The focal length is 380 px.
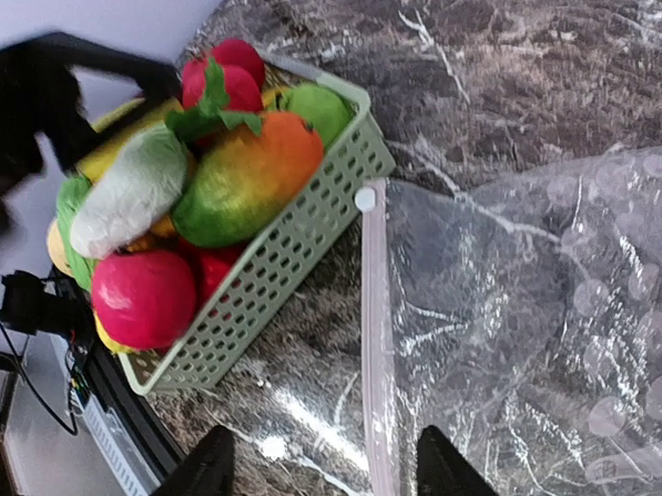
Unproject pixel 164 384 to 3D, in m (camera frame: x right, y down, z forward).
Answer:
(-0.136, 0.112, 0.277)

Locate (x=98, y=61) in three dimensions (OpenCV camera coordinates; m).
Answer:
(-0.083, -0.067, 0.107)

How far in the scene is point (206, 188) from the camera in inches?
8.42

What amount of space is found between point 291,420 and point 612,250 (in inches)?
10.79

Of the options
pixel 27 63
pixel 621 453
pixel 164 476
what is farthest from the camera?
pixel 164 476

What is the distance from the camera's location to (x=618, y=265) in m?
0.205

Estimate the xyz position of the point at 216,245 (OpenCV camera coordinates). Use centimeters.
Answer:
(-7.4, -0.2, 23.9)

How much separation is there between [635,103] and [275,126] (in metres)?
0.282

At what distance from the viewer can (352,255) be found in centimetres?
30.8

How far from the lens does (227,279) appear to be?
0.824 feet

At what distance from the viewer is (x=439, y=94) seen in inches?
12.43

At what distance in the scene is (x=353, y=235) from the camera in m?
0.314

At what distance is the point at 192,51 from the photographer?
0.606 metres

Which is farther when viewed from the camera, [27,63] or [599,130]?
[599,130]

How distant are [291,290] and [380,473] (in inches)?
6.43

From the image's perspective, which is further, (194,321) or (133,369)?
(133,369)

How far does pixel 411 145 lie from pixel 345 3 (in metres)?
0.267

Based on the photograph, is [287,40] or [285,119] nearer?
[285,119]

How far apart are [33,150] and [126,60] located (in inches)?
3.04

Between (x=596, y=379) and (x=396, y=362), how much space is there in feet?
0.463

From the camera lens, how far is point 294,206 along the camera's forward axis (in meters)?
0.254

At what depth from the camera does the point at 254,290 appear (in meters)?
0.282

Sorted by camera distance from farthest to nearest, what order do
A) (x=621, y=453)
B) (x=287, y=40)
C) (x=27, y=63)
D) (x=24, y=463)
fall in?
1. (x=24, y=463)
2. (x=287, y=40)
3. (x=621, y=453)
4. (x=27, y=63)
